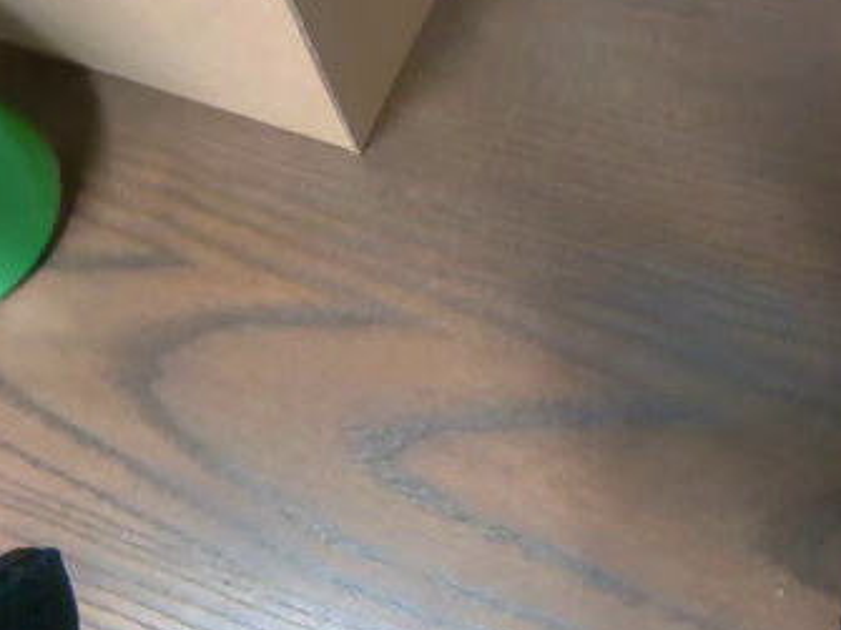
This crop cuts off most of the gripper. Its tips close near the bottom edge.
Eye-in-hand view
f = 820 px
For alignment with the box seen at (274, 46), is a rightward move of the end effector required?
Nope
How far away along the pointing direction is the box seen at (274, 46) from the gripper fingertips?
199 mm
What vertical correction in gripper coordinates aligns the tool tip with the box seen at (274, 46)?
Up: 40 mm
